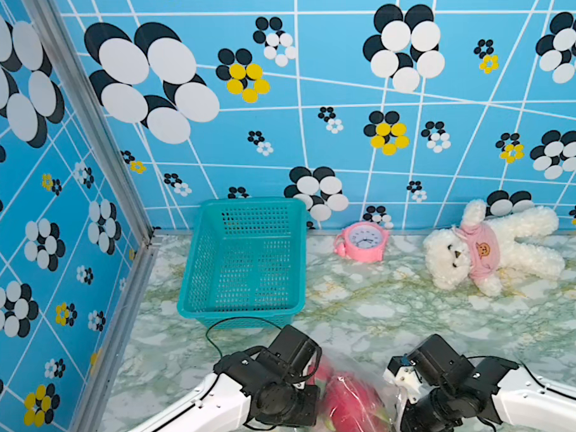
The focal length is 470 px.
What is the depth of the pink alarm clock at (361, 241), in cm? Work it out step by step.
Edge pixels: (334, 241), (388, 241)
Actual span: about 13.8 cm
Span in pixels = 388 - 334 = 54 px
Depth = focal length * actual span / span in pixels = 470 * 13.8 / 54 = 120.1 cm
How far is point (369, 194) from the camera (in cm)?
118.5
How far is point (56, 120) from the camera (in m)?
0.891
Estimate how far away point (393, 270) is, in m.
1.148
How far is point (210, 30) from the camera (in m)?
0.885
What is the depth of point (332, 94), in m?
0.969
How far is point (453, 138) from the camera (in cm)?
106.6
